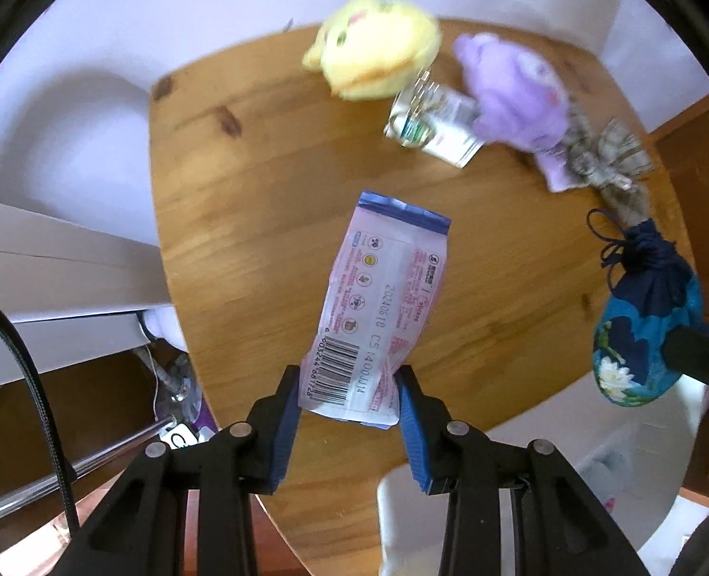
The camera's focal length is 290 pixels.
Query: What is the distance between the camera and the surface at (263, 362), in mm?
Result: That's 175 mm.
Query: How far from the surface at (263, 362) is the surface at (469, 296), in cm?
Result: It's about 14.4 cm.
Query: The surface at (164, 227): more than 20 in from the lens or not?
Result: no
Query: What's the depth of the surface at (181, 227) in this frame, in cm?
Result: I'd say 17.9 cm.
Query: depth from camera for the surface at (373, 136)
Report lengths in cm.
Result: About 19.3 cm.
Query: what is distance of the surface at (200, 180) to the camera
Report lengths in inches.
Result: It's roughly 7.1 in from the lens.
